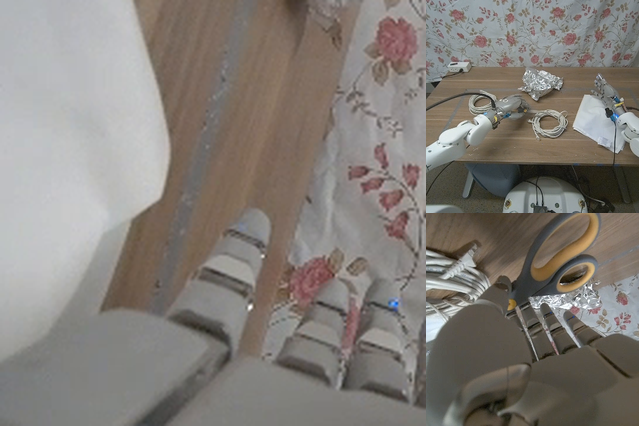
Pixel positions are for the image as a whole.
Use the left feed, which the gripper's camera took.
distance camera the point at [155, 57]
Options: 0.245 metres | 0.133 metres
0.245 metres
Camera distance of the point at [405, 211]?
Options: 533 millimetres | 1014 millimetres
533 millimetres
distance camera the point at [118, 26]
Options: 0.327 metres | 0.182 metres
0.182 metres
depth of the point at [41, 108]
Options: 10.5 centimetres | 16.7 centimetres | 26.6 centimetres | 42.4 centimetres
16.7 centimetres
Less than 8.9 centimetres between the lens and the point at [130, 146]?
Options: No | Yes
No
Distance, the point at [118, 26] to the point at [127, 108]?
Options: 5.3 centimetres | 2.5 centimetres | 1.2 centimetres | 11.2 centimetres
2.5 centimetres
